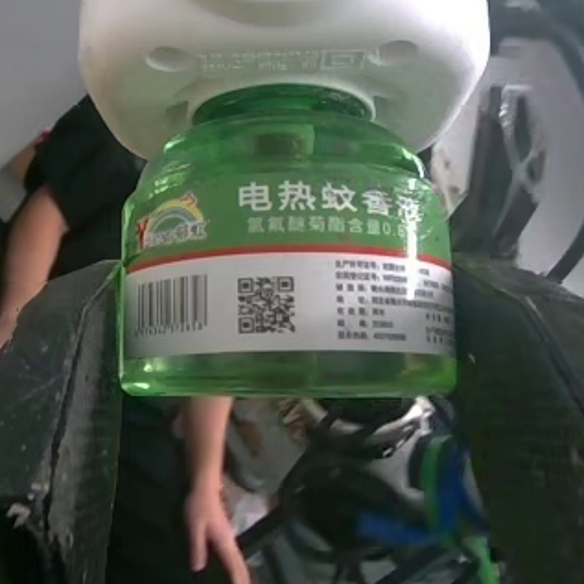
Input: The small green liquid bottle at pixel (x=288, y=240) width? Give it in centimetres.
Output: About 4.0 cm.
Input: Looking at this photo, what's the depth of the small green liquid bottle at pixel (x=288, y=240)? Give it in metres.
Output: It's 0.081 m away.
